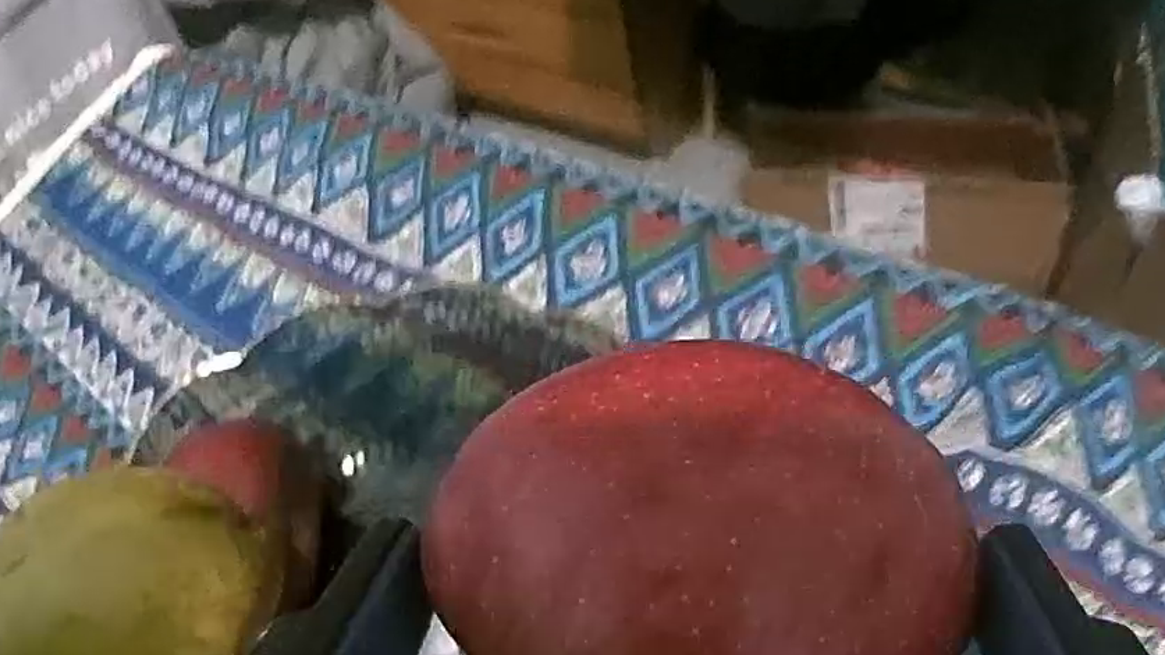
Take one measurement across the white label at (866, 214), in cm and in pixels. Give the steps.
True size: about 7.5 cm
Edges: (830, 212), (925, 219)
Apparent size = sqrt((925 - 830)^2 + (219 - 212)^2) = 95 px
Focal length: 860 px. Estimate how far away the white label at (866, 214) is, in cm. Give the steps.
Distance = focal length * true size / apparent size = 860 * 7.5 / 95 = 67.9 cm
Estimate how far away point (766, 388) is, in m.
0.104
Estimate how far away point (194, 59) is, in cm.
46.1
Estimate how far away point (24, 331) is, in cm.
35.6
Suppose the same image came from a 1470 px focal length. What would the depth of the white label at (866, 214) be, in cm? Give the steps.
Distance = focal length * true size / apparent size = 1470 * 7.5 / 95 = 116.1 cm
